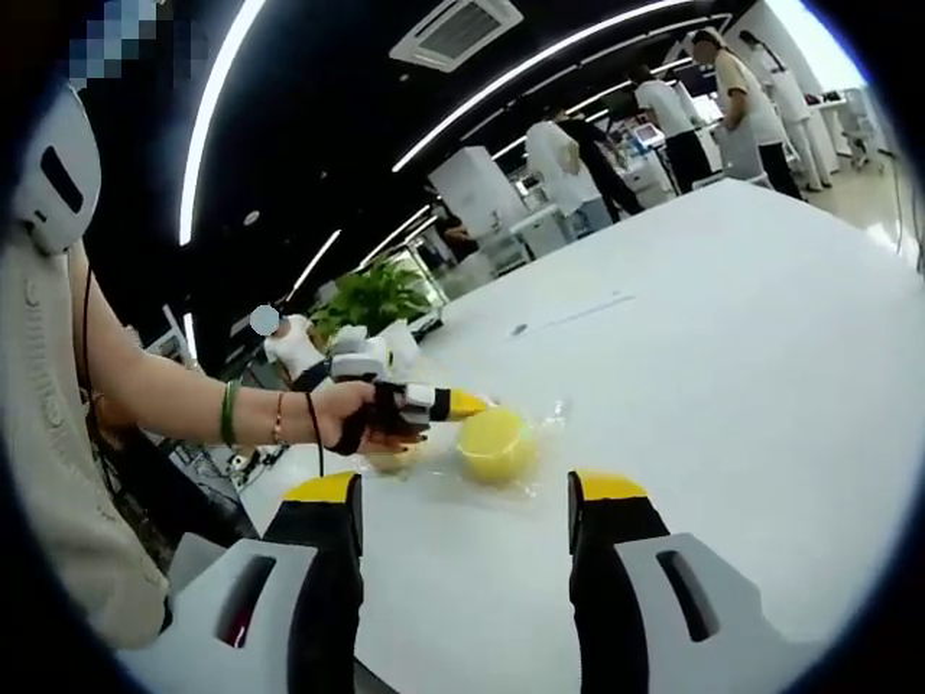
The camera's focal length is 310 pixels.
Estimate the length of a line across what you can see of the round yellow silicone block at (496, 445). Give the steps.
Physical size: about 7.1 cm
Opposite edges: (468, 460), (530, 429)
Apparent size = sqrt((530 - 468)^2 + (460 - 429)^2) = 69 px
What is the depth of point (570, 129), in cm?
211.9
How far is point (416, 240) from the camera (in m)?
5.166
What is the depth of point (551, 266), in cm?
92.2
